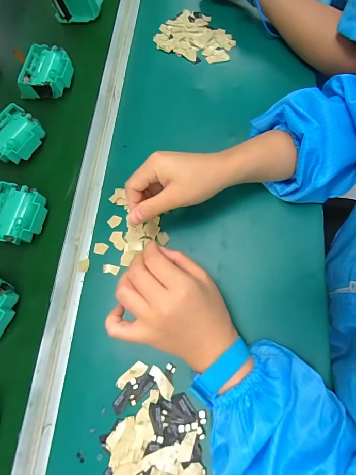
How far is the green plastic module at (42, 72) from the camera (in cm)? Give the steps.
Endpoints: (19, 72), (74, 72)
Real size ≈ 8.5 cm
Size in the image = 74 - 19 = 55 px
Focal length ≈ 300 px
Depth = focal length * real size / size in the image = 300 * 8.5 / 55 = 46.4 cm
